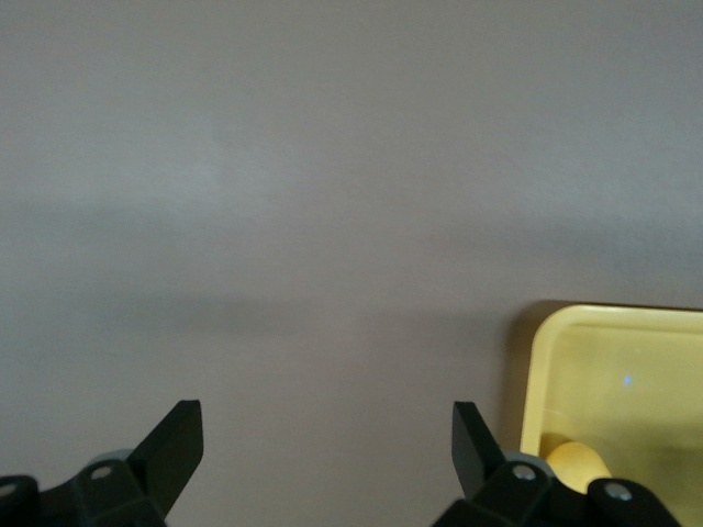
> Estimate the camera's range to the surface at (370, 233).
It's about 36.6 cm away.
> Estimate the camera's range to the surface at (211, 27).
It's about 35.9 cm away.
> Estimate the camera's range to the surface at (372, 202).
It's about 36.2 cm away.
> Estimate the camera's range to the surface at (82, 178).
It's about 38.7 cm away.
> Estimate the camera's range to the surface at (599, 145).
It's about 33.9 cm away.
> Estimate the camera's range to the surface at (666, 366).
It's about 36.3 cm away.
